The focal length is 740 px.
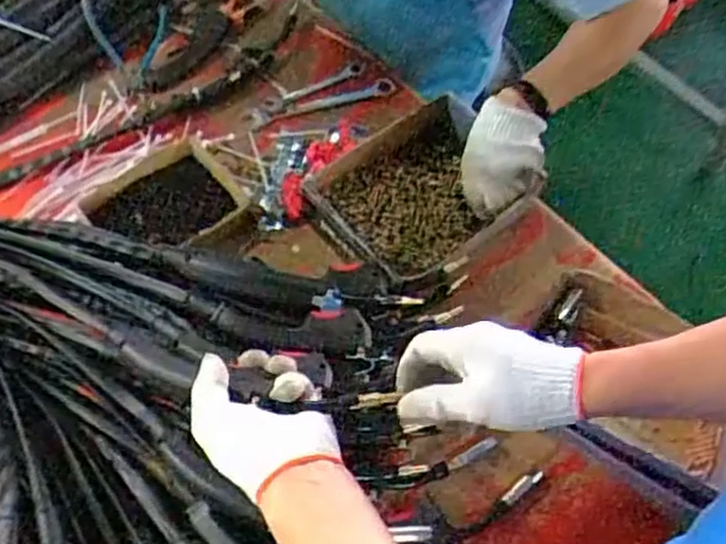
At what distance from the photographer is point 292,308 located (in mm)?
760

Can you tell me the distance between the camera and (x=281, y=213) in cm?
92.7

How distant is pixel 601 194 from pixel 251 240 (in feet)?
1.588

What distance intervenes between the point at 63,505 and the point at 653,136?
836 mm

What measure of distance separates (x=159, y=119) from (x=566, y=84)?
533 mm

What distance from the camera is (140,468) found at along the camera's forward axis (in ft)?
2.457

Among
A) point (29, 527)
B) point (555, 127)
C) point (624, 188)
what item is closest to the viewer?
point (29, 527)

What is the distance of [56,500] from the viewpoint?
67.7cm

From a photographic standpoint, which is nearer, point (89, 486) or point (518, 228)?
point (89, 486)

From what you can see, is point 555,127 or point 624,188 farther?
point 624,188

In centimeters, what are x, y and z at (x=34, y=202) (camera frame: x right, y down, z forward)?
(-40.2, -8.5, 89.9)

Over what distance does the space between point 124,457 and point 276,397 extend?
26.1 cm

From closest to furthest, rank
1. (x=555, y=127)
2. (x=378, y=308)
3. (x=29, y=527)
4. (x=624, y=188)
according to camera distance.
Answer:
(x=29, y=527), (x=378, y=308), (x=555, y=127), (x=624, y=188)

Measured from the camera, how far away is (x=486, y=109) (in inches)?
34.47

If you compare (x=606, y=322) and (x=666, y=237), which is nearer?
(x=606, y=322)

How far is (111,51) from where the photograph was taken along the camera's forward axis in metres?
1.021

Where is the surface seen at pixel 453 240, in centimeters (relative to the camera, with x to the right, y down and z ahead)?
(11.4, -4.0, 93.0)

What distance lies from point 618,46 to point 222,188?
538mm

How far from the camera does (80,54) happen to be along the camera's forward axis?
1.010m

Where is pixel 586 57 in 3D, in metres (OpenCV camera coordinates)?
(0.279, -0.268, 0.917)

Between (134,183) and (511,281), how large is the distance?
0.491m

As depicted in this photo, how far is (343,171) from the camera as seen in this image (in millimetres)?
926

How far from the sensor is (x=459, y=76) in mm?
1196
